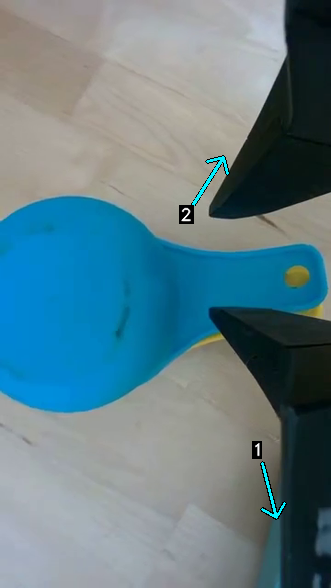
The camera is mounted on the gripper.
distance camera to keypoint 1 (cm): 13.3
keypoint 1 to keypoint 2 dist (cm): 18.0
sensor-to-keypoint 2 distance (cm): 16.4
